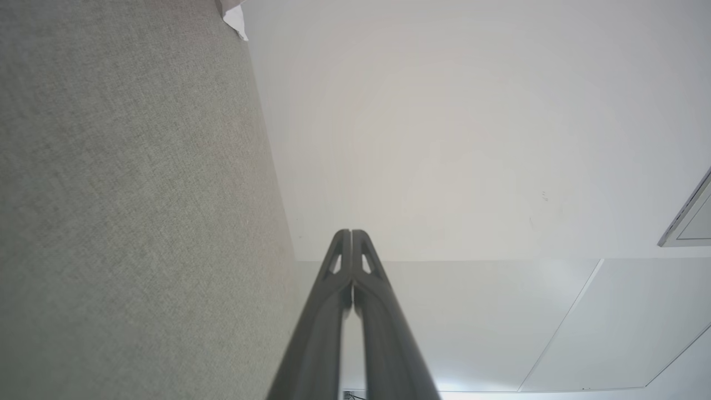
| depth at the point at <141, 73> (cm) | 17 |
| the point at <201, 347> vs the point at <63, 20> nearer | point at <63, 20> |
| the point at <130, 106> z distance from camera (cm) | 16 |
